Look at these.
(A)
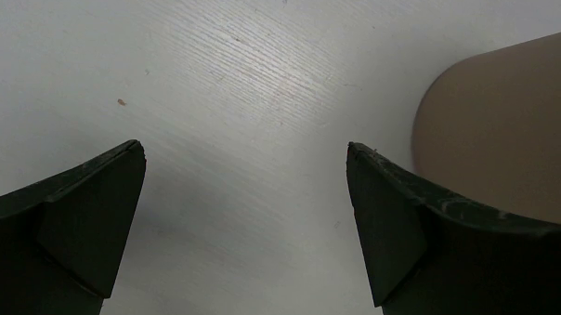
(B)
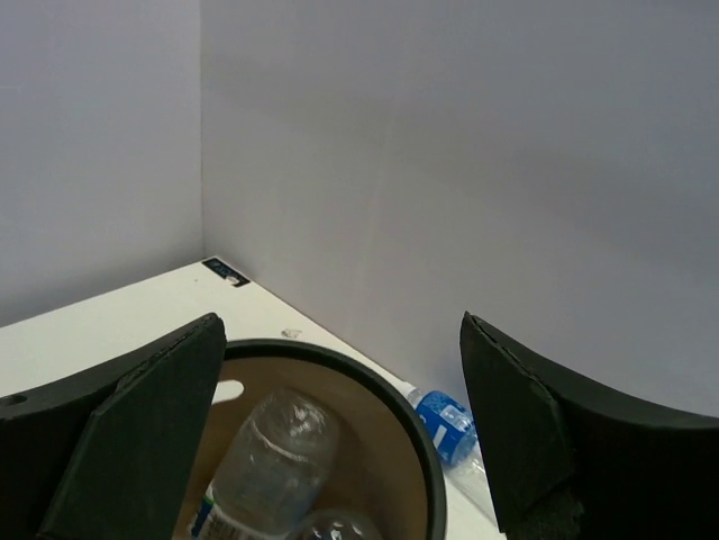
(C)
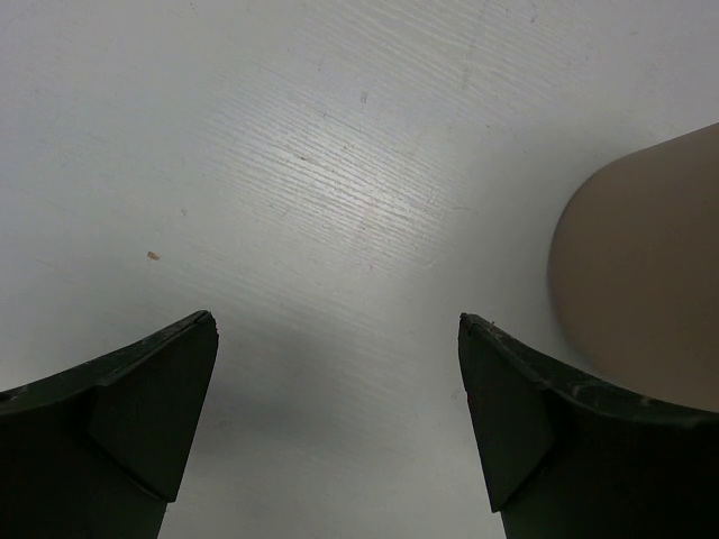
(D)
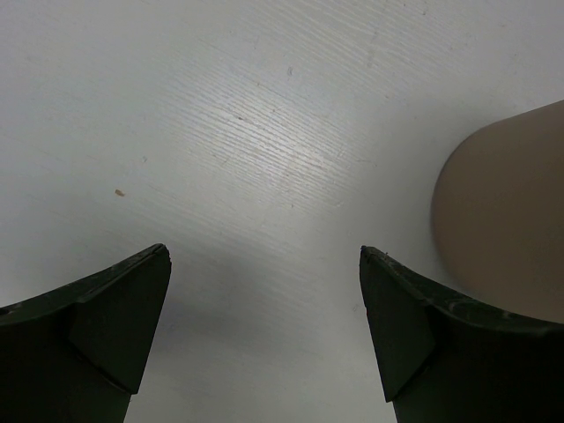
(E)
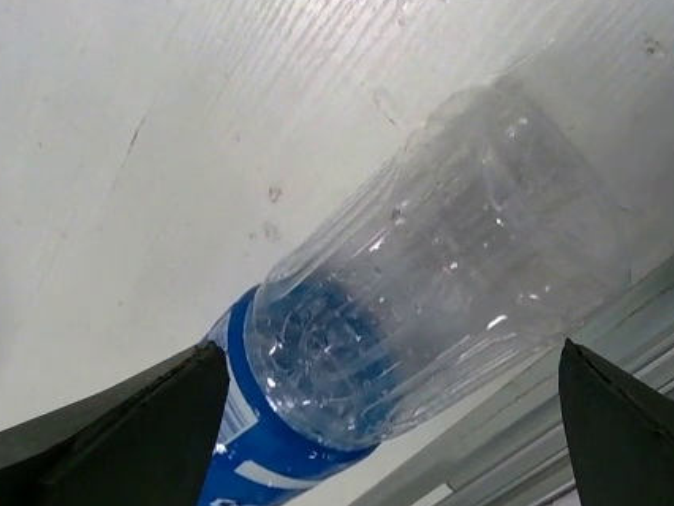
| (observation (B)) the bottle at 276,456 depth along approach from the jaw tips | 0.6 cm. |
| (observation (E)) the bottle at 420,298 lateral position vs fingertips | Right by 0.6 cm. |
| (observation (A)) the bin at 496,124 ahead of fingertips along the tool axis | 5.1 cm. |
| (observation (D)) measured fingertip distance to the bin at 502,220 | 15.2 cm. |
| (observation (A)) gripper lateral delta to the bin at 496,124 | Right by 15.0 cm. |
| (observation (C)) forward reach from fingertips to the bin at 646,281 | 4.3 cm. |
